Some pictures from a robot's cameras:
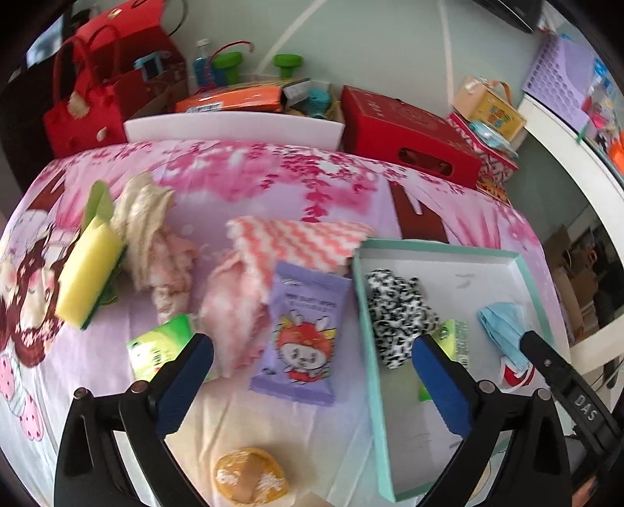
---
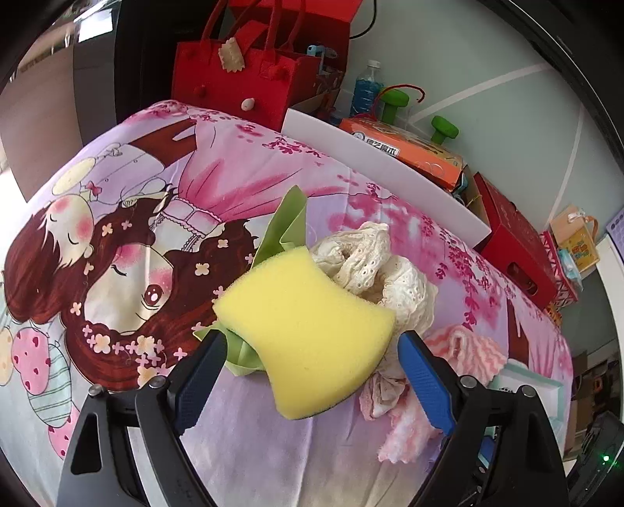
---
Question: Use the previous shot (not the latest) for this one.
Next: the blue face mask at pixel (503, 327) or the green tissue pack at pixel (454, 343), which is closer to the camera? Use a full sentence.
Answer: Of the blue face mask at pixel (503, 327) and the green tissue pack at pixel (454, 343), the camera is closer to the green tissue pack.

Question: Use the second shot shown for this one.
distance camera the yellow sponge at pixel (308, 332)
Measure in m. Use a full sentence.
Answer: The z-distance from the camera to the yellow sponge at pixel (308, 332) is 0.120 m.

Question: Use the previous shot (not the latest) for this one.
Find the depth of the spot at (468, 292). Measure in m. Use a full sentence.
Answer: The distance between the lens and the spot at (468, 292) is 0.246 m.

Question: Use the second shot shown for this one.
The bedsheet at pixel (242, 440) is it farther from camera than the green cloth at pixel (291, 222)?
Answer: Nope

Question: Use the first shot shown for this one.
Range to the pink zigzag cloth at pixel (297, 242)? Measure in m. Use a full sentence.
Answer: The camera sees the pink zigzag cloth at pixel (297, 242) at a depth of 0.210 m.

